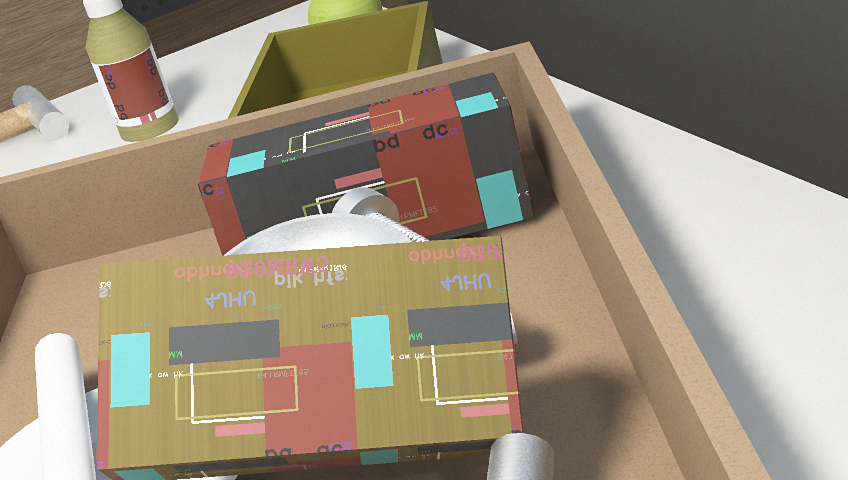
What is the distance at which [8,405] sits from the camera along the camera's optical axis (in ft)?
2.282

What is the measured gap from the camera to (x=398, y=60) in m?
1.010

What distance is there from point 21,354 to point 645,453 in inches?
16.29

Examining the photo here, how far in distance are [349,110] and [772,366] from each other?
0.327 meters

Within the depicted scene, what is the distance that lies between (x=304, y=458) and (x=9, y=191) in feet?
1.360

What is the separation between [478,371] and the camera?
495mm

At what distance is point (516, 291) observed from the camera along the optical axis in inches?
26.62

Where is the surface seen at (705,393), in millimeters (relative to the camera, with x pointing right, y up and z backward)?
(108, -59, -451)

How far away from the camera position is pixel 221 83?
110.4 centimetres

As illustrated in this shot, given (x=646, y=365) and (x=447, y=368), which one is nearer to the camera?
(x=447, y=368)

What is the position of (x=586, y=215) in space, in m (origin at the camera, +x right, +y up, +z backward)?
(0.087, 0.013, -0.628)

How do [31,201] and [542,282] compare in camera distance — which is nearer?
[542,282]

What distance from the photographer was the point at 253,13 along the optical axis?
3878 mm

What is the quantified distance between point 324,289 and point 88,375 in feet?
0.853

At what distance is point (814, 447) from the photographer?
1.702 ft

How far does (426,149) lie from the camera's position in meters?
0.710

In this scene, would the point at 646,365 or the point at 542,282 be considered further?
the point at 542,282
